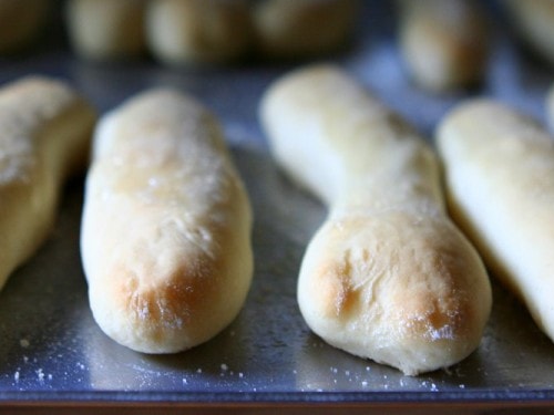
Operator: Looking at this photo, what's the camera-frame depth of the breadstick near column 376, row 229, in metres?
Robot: 0.371m
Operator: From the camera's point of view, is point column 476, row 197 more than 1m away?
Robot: no
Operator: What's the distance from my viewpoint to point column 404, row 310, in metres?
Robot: 0.347m
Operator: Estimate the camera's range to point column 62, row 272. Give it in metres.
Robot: 0.391m
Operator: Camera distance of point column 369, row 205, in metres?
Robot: 0.388m
